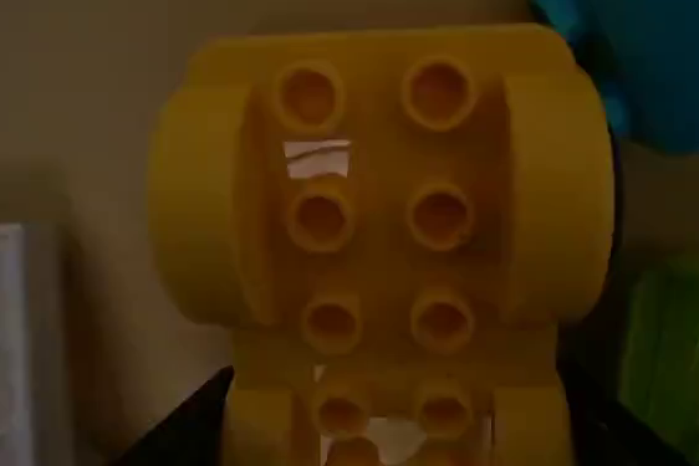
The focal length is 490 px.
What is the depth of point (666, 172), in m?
0.09
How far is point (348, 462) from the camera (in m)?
0.07
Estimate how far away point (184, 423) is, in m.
0.07
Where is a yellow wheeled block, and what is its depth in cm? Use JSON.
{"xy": [382, 204], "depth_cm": 6.3}
